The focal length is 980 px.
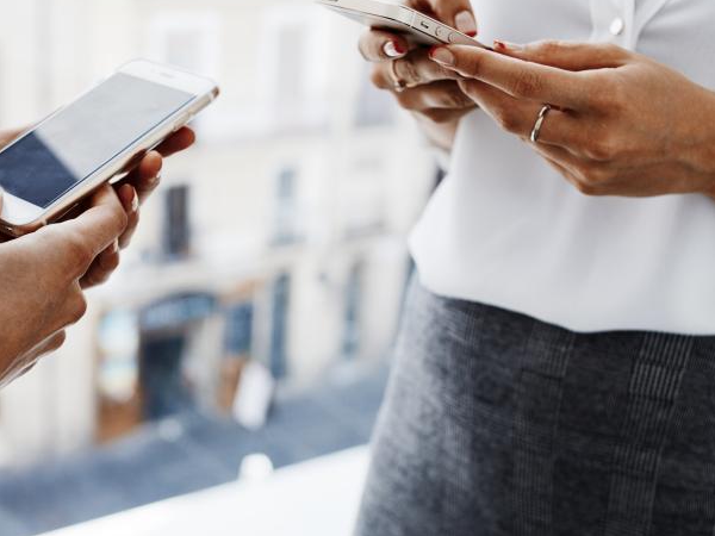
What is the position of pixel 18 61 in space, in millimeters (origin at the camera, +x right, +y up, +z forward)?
(-906, 553, 2584)

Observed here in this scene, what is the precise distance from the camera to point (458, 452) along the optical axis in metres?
0.81

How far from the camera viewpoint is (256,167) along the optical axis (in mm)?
3160

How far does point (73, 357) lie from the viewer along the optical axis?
2733mm

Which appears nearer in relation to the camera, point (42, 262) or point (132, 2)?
point (42, 262)

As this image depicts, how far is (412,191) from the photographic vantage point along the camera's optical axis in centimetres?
341

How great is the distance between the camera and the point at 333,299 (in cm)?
324

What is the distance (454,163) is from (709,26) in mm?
220

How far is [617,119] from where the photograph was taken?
0.63m

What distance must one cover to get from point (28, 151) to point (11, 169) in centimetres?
2

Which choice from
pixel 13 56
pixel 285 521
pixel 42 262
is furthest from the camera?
pixel 13 56

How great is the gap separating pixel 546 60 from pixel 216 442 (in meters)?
2.32

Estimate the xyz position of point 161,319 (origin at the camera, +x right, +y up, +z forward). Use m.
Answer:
(-0.60, -0.16, 2.95)

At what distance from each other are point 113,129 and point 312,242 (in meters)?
2.54

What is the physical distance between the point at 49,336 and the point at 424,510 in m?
0.42

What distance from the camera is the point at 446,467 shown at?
0.83 m

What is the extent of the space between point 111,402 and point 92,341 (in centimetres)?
19

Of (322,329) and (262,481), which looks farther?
(322,329)

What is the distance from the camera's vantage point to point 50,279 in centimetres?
51

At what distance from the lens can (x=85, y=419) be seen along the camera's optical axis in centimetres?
269

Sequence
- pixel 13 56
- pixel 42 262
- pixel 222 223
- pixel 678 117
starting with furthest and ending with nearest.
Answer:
1. pixel 222 223
2. pixel 13 56
3. pixel 678 117
4. pixel 42 262

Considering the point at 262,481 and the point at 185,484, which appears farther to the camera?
the point at 185,484

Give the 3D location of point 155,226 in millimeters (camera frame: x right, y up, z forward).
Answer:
(-626, 128, 3001)
